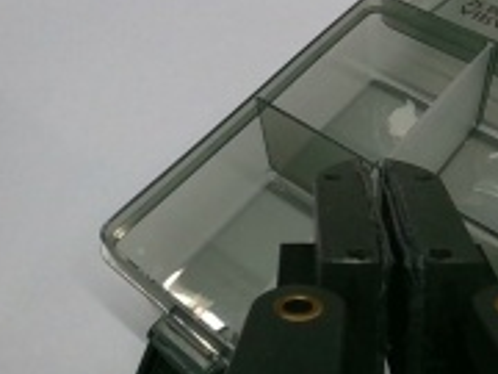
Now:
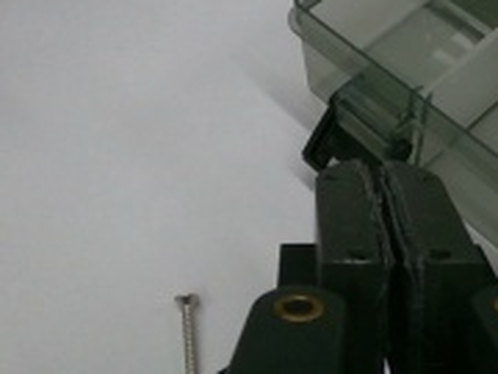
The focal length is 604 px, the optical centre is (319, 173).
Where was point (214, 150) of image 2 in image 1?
out of view
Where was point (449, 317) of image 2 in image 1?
on the gripper
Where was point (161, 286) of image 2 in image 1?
out of view
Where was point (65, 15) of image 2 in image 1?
out of view
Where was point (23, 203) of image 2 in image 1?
out of view
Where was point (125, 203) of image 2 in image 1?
out of view
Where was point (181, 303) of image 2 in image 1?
out of view
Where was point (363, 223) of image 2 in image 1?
on the gripper
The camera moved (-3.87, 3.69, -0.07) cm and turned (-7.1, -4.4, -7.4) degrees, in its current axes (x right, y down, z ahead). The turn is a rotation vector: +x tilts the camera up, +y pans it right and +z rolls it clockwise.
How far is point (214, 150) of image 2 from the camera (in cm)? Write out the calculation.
In image 1: out of view, so can't triangulate
Depth by eye ≈ 19.3 cm
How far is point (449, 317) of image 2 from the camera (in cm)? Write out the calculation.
In image 1: it moves with the camera, so can't triangulate
Depth by eye ≈ 7.4 cm
